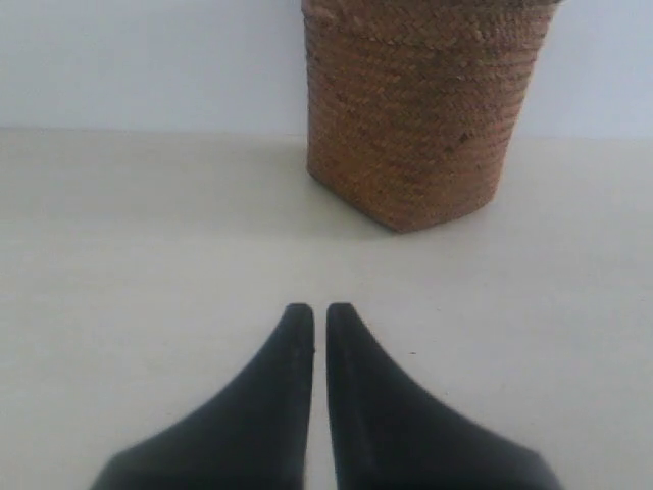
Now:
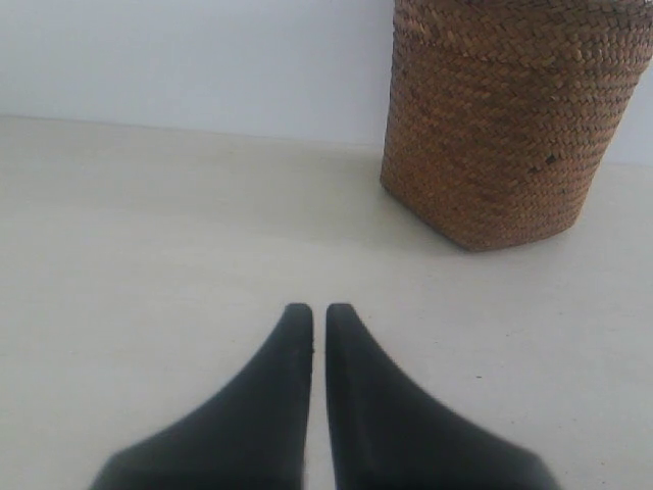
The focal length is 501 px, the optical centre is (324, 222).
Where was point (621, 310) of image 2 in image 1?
[539, 275]
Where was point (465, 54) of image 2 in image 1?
[373, 38]
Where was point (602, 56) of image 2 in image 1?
[500, 35]
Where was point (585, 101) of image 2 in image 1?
[489, 79]
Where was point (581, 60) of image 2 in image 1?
[481, 40]
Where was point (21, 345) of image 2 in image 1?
out of view
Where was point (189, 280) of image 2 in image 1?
[111, 288]
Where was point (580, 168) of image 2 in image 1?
[491, 144]
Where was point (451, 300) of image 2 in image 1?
[380, 282]
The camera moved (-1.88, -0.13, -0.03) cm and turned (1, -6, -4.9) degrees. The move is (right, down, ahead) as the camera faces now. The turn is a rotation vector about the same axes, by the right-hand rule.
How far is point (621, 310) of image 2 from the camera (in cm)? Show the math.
Match in image 1: (539, 275)
Lens distortion: small
Corrected for the turn = (539, 275) rotated by (-1, 6, 4.9) degrees = (599, 308)
Parallax in x = 599 - 621 = -22 px
Pixels from centre = 599 - 324 = 275 px
Depth = (focal length · move right - pixels from centre · move ahead) / parallax = (501 · (-1.88) - 275 · (-0.03)) / (-22) = (-941.88 - (-8.25)) / (-22) = -933.63 / (-22) = 42.4 cm
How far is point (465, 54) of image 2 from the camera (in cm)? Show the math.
Match in image 1: (373, 38)
Lens distortion: small
Corrected for the turn = (373, 38) rotated by (-1, 6, 4.9) degrees = (442, 52)
Parallax in x = 442 - 465 = -23 px
Pixels from centre = 442 - 324 = 118 px
Depth = (focal length · move right - pixels from centre · move ahead) / parallax = (501 · (-1.88) - 118 · (-0.03)) / (-23) = (-941.88 - (-3.54)) / (-23) = -938.34 / (-23) = 40.8 cm
